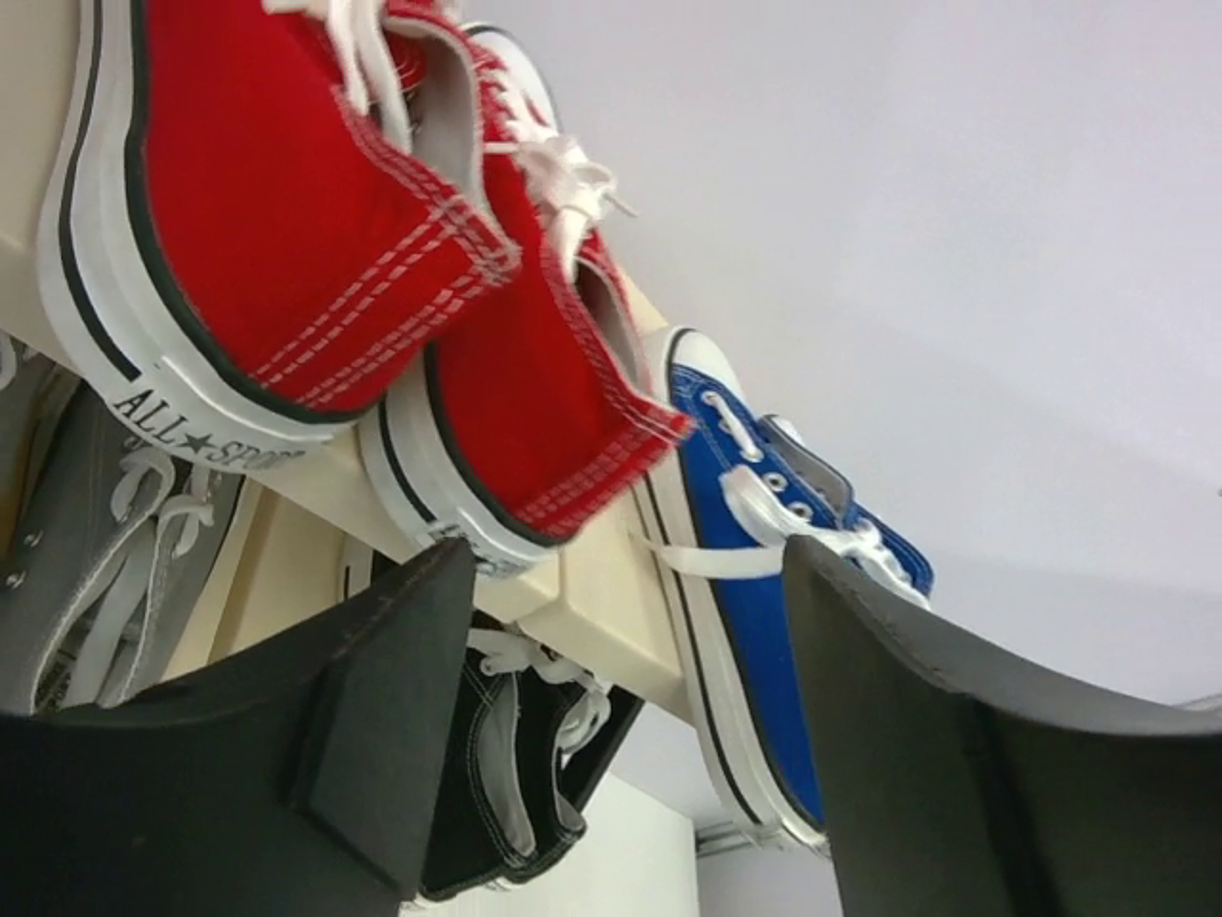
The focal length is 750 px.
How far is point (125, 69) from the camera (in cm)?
13.5
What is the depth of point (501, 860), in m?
0.338
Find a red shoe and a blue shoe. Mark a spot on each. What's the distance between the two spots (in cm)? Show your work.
Red shoe: pixel (252, 256), depth ≈ 12.0 cm
Blue shoe: pixel (739, 488), depth ≈ 27.9 cm
Gap in the image plane ≈ 11.3 cm
Depth gap = 27.9 − 12.0 = 15.9 cm
Total distance = √(gap in the image plane² + depth gap²) = √(11.3² + 15.9²) = 19.5 cm
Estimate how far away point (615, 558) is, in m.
0.279
